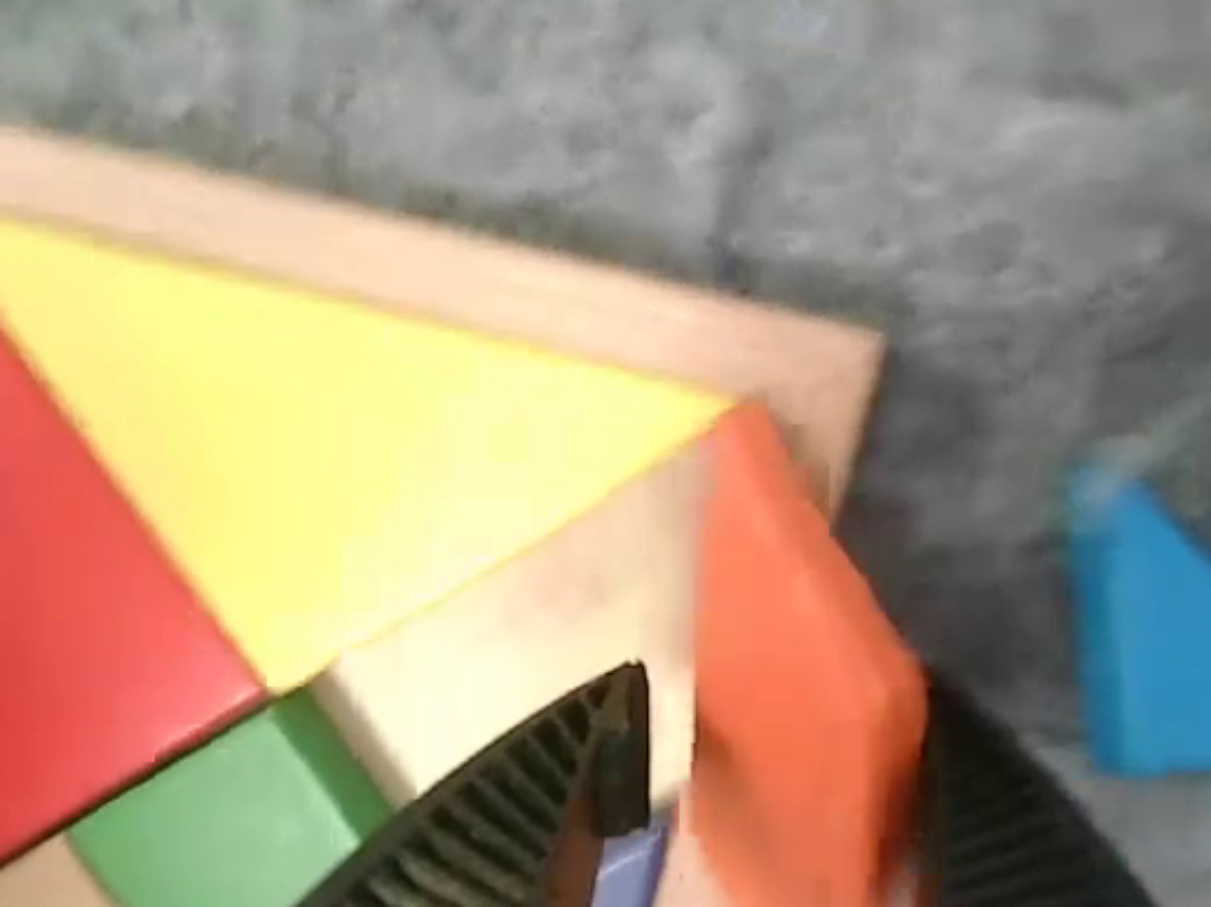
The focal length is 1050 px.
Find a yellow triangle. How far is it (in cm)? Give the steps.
Position in the image: (333, 460)
Edges: (258, 667), (349, 303)
Span in pixels = √((349 - 258)² + (667 - 303)²) = 375 px
True span ≈ 4.7 cm
Depth = focal length × true span / span in pixels = 1050 × 4.7 / 375 = 13.2 cm
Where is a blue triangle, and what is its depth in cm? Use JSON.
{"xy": [1198, 683], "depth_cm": 11.6}
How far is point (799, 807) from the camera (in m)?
0.106
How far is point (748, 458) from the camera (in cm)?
10.9
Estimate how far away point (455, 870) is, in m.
0.092
